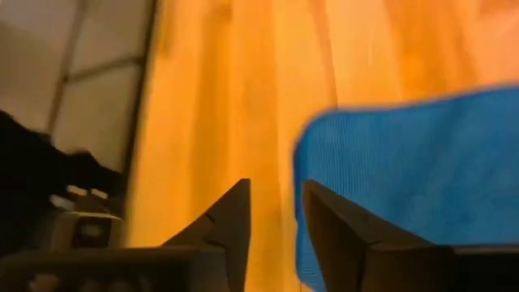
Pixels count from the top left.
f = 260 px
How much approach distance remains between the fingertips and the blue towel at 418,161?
54 millimetres

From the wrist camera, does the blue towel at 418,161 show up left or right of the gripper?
Right

